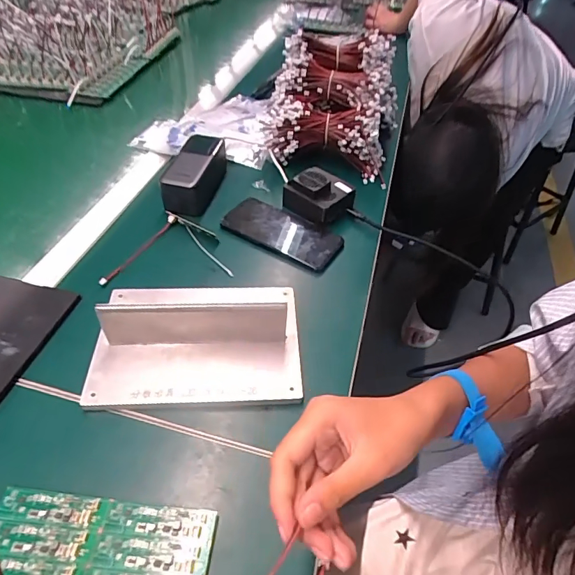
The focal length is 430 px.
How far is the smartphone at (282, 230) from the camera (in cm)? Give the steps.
Edge pixels: (230, 210), (334, 259)
Actual span parallel to the image plane ≈ 15.2 cm
Apparent span = √((334 − 230)² + (259 − 210)²) = 115 px
Depth = focal length × actual span ÷ apparent span = 430 × 15.2 ÷ 115 = 56.8 cm
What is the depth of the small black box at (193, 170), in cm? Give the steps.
Edge pixels: (215, 137), (174, 213)
Actual span parallel to the image plane ≈ 12.6 cm
Apparent span = √((215 − 174)² + (213 − 137)²) = 86 px
Depth = focal length × actual span ÷ apparent span = 430 × 12.6 ÷ 86 = 63.0 cm
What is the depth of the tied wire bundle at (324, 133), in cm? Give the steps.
Edge pixels: (263, 125), (383, 151)
Actual span parallel to the image plane ≈ 19.1 cm
Apparent span = √((383 − 263)² + (151 − 125)²) = 123 px
Depth = focal length × actual span ÷ apparent span = 430 × 19.1 ÷ 123 = 66.8 cm
